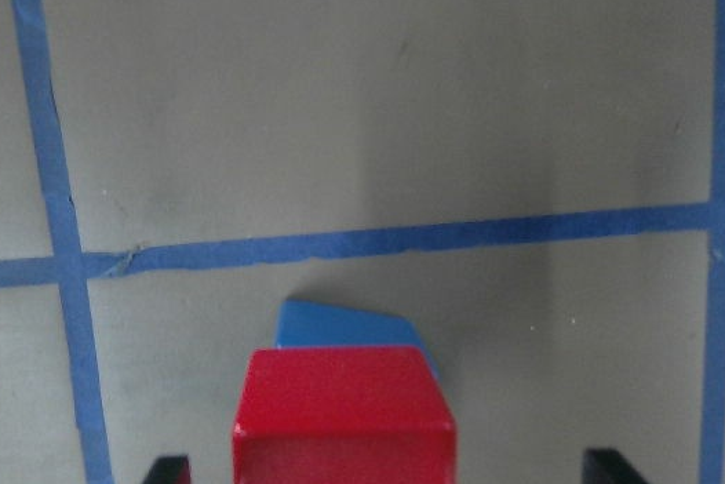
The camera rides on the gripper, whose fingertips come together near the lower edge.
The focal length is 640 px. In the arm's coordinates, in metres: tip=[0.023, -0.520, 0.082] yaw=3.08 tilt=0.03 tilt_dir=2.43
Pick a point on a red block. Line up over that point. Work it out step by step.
Red block: pixel (346, 428)
Going straight down, the gripper lands at: (383, 469)
Error right in the image ~ -0.010 m
Error up in the image ~ 0.017 m
Image right, in the arm's axes = (cos(yaw), sin(yaw)) = (cos(3.08), sin(3.08)) = (-0.998, 0.062)
Image up, in the arm's axes = (-sin(yaw), cos(yaw)) = (-0.062, -0.998)
Move = error right * image right + error up * image up = -0.010 * (-0.998, 0.062) + 0.017 * (-0.062, -0.998) = (0.009, -0.018) m
New position = tip + move = (0.023, -0.520) + (0.009, -0.018) = (0.032, -0.538) m
Distance to move = sqrt(0.009**2 + (-0.018)**2) = 0.02012 m
Lined up to begin with (within 0.02 m)? 0.02012 >= 0.02, so no
